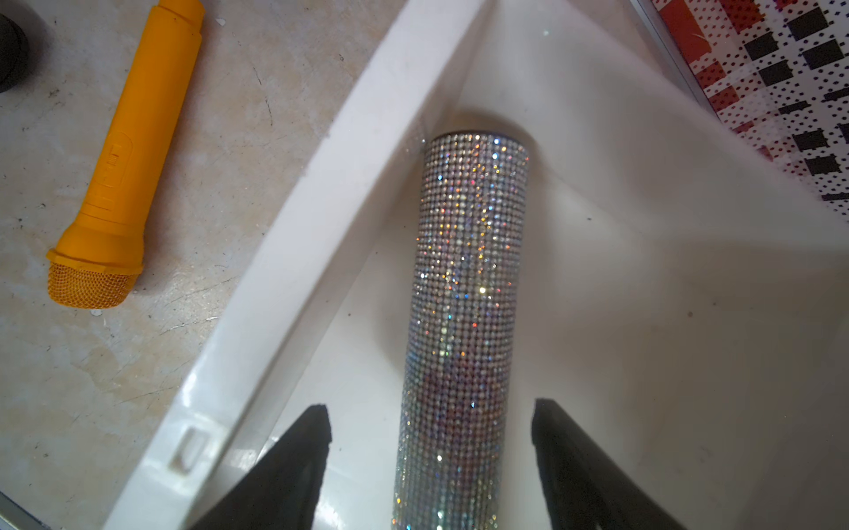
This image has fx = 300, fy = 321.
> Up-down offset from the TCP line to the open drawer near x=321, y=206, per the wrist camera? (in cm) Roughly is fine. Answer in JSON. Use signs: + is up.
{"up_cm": 7}
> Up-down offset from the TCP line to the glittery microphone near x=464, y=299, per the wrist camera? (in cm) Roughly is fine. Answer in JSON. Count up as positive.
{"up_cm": 3}
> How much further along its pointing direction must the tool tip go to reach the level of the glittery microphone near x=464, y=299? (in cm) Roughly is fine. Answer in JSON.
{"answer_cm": 3}
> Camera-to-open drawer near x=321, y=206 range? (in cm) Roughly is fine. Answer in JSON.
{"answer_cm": 7}
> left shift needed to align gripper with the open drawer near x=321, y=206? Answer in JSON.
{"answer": true}
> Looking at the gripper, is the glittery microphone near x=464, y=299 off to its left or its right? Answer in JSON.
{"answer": "right"}
